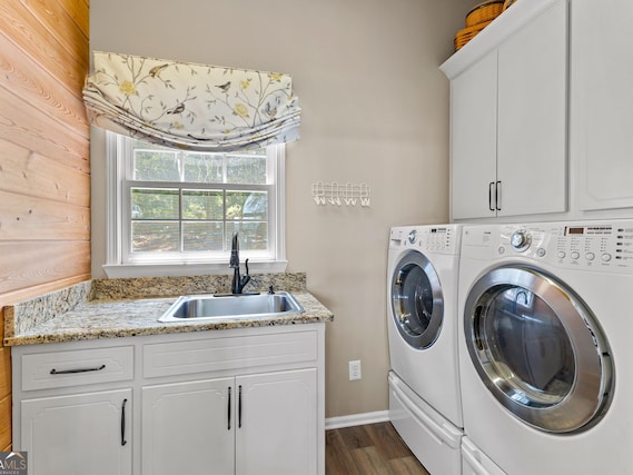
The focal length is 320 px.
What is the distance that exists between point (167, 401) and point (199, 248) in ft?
2.92

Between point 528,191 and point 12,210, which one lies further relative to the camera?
point 528,191

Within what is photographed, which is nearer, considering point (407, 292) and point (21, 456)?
point (21, 456)

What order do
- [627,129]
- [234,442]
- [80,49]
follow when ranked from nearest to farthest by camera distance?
[627,129] → [234,442] → [80,49]

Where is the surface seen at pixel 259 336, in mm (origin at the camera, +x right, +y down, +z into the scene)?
(-253, 441, 1406)

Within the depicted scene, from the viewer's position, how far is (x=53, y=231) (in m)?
1.43

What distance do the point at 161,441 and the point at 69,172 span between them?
1331 mm

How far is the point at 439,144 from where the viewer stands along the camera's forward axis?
87.7 inches

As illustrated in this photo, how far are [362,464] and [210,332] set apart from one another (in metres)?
1.15

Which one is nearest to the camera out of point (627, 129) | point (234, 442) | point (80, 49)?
point (627, 129)

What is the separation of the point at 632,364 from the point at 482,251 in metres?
0.56

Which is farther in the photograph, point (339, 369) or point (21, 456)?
point (339, 369)

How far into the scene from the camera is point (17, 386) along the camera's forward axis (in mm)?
1183

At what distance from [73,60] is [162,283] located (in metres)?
1.24

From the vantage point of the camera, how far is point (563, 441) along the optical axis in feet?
3.26

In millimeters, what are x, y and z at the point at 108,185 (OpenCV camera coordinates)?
(-1173, -295, 1767)

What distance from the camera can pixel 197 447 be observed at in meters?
1.34

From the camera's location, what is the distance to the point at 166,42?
181 cm

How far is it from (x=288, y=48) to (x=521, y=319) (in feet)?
6.33

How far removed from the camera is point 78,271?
64.5 inches

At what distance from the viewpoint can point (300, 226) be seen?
201 centimetres

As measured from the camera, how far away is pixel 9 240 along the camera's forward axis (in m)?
1.17

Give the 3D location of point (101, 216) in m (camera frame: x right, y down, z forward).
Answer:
(-1.22, -0.12, 1.78)
